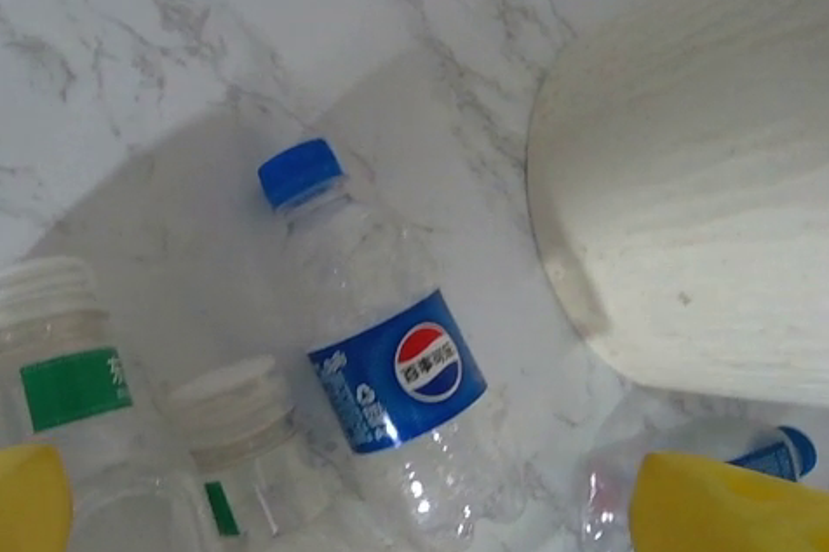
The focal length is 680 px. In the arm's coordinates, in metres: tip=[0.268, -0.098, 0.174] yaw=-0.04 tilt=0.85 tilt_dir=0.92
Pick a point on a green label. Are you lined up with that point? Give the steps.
Green label: pixel (72, 387)
Spot straight below the gripper: (125, 426)
Offset right in the image ≈ -0.014 m
Offset up in the image ≈ 0.010 m
Image right, in the arm's axes = (cos(yaw), sin(yaw)) = (cos(-0.04), sin(-0.04)) = (0.999, -0.040)
Image up, in the arm's axes = (-sin(yaw), cos(yaw)) = (0.040, 0.999)
Move = offset right × image right + offset up × image up = -0.014 × (0.999, -0.040) + 0.010 × (0.040, 0.999) = (-0.014, 0.011) m
New position = tip + move = (0.268, -0.098) + (-0.014, 0.011) = (0.254, -0.087) m
Distance to move = √((-0.014)² + 0.011²) = 0.018 m
Lined up (within 0.02 m)? 0.018 < 0.02, so yes
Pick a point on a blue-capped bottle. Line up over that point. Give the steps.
Blue-capped bottle: pixel (389, 352)
Spot straight below the gripper: (125, 426)
Offset right in the image ≈ 0.086 m
Offset up in the image ≈ 0.022 m
Image right, in the arm's axes = (cos(yaw), sin(yaw)) = (cos(-0.04), sin(-0.04)) = (0.999, -0.040)
Image up, in the arm's axes = (-sin(yaw), cos(yaw)) = (0.040, 0.999)
Move = offset right × image right + offset up × image up = 0.086 × (0.999, -0.040) + 0.022 × (0.040, 0.999) = (0.087, 0.019) m
New position = tip + move = (0.268, -0.098) + (0.087, 0.019) = (0.355, -0.079) m
Distance to move = √(0.087² + 0.019²) = 0.089 m
Lined up before the move (within 0.02 m)? 0.089 ≥ 0.02, so no
